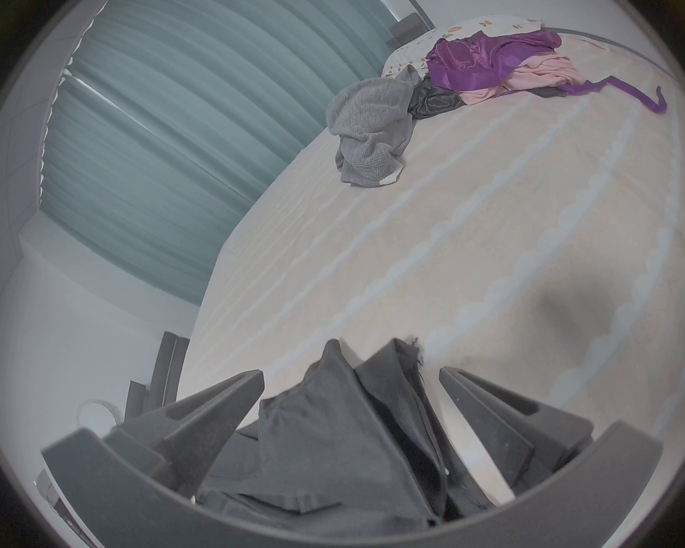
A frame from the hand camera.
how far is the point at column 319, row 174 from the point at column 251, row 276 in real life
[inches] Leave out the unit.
12.6
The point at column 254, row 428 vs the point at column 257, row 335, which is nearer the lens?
point at column 254, row 428
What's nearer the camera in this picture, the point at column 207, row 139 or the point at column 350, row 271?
point at column 350, row 271
